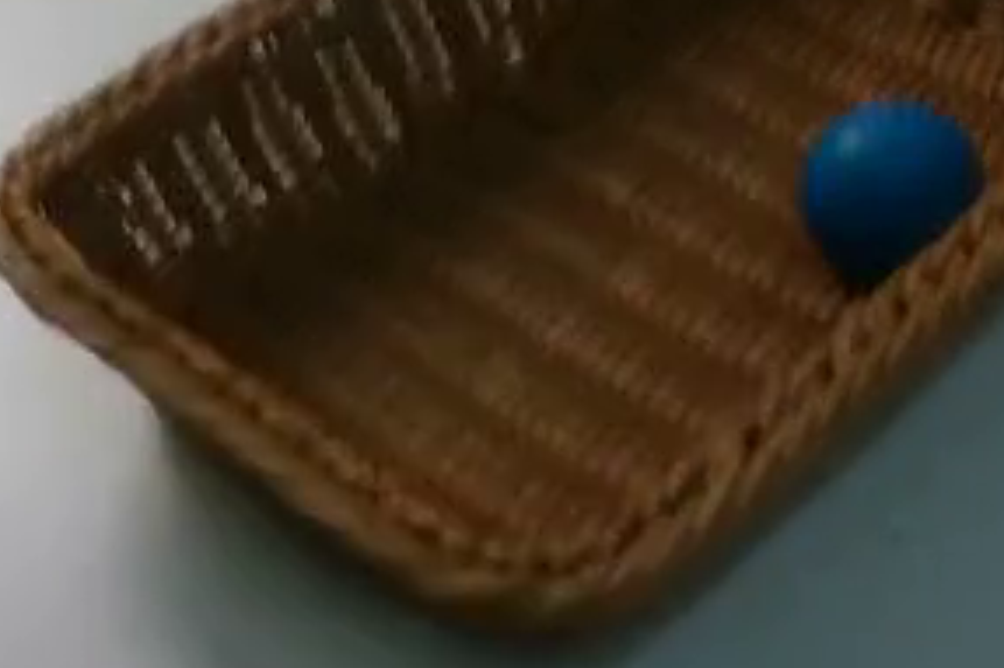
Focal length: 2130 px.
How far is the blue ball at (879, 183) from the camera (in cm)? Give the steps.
Physical size: about 4.3 cm
Edges: (812, 234), (957, 125)
Size in pixels = sqrt((957 - 812)^2 + (234 - 125)^2) = 181 px
Depth = focal length * physical size / size in pixels = 2130 * 4.3 / 181 = 50.6 cm
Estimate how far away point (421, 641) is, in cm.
48.0
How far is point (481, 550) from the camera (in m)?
0.424
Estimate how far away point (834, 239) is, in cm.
52.3
